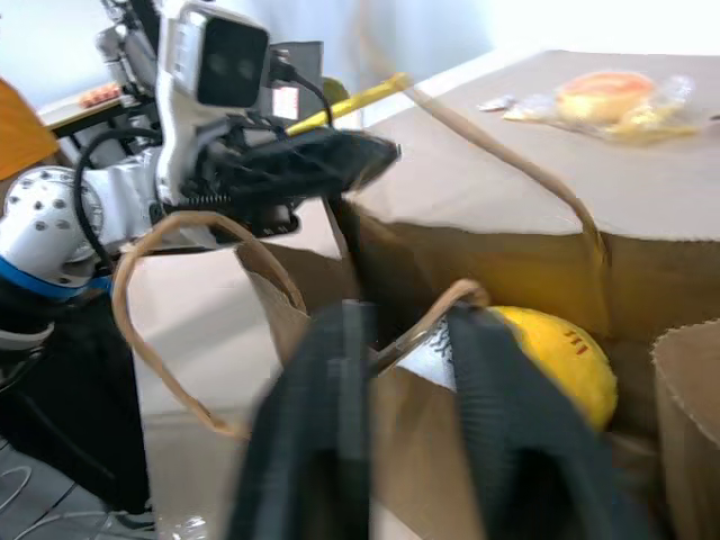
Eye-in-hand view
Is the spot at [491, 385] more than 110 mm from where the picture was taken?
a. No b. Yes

a

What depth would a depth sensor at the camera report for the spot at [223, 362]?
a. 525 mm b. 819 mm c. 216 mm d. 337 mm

d

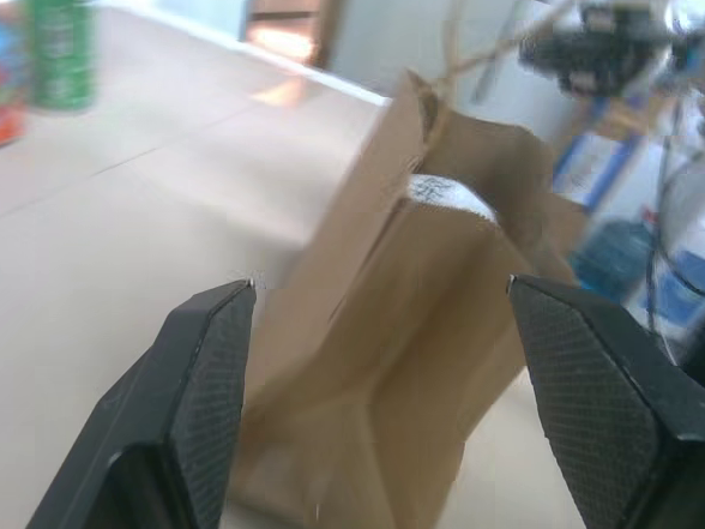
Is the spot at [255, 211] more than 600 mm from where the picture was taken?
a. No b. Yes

a

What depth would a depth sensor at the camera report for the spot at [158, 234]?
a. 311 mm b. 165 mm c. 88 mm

a

